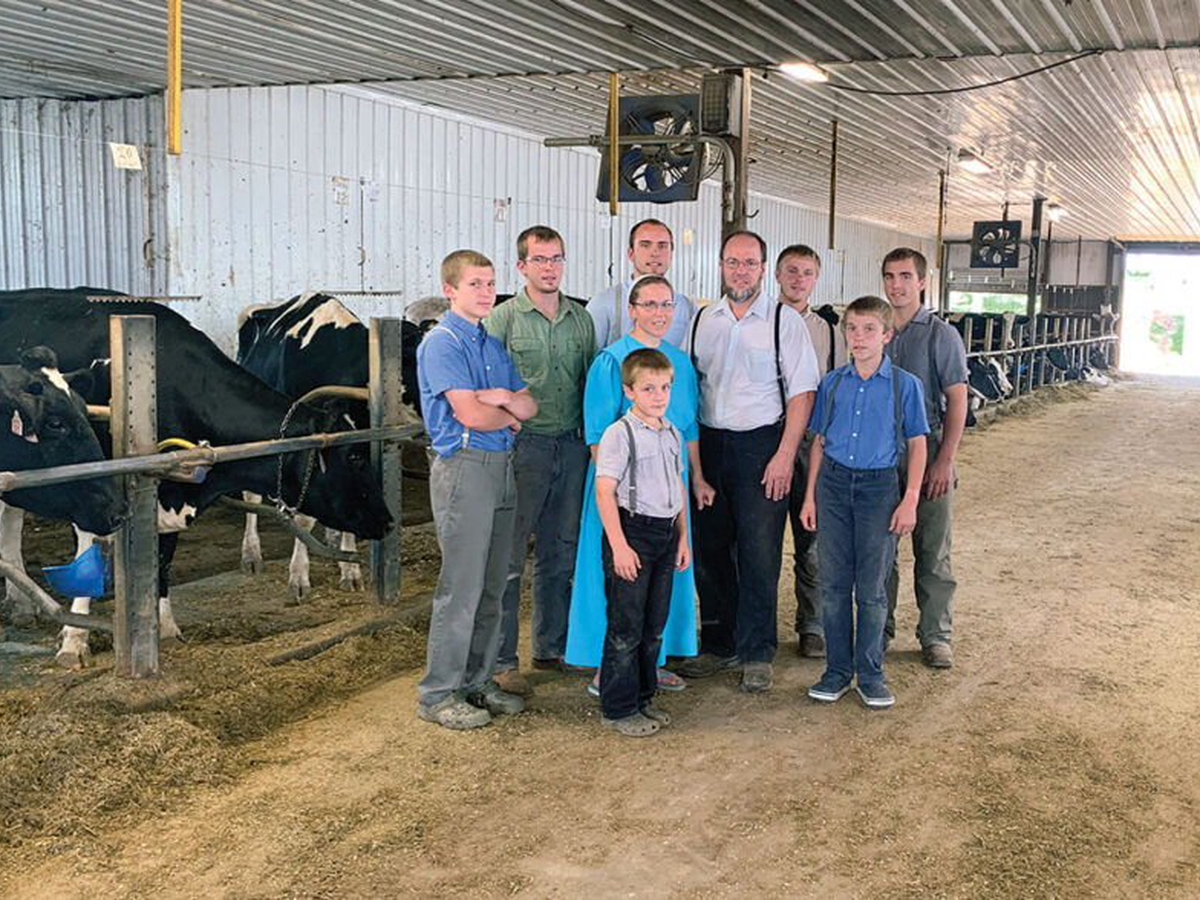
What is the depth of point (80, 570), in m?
5.27
